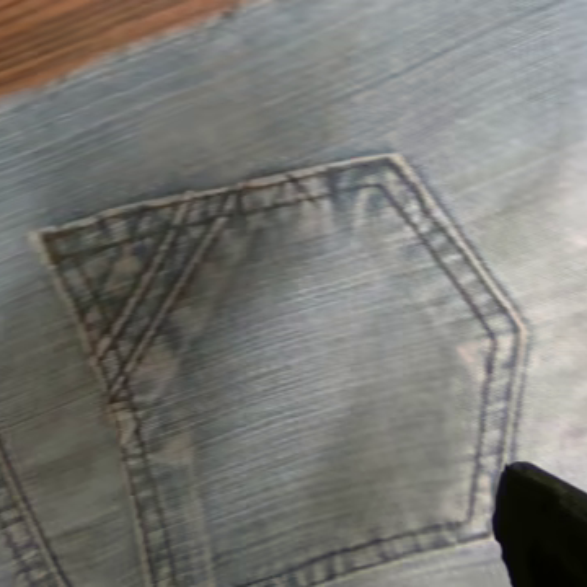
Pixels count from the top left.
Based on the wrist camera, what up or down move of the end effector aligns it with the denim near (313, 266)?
0.7 cm up
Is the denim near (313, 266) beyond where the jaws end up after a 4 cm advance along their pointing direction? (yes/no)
yes
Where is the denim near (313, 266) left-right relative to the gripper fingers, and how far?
2.1 cm to the right
